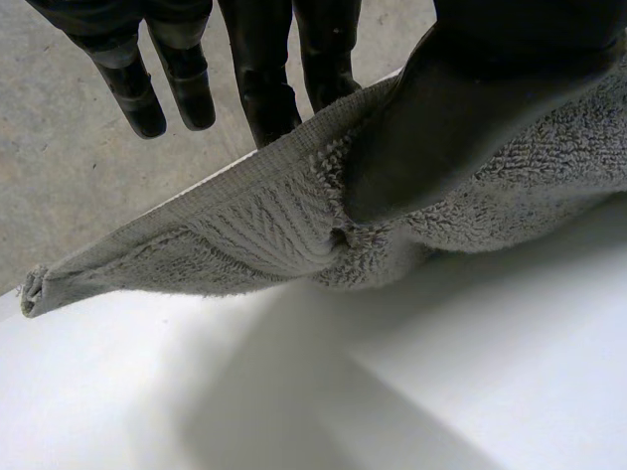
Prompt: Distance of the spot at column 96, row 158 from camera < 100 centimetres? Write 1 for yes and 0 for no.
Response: 1

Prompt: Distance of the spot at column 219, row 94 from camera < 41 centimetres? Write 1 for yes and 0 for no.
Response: 0

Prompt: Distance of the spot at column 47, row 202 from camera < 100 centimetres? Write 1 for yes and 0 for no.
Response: 1

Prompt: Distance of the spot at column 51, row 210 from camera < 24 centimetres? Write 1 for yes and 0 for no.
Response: 0

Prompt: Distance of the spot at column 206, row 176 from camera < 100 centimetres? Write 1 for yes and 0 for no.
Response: 1

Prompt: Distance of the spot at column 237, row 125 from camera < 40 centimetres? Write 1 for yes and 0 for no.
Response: 0

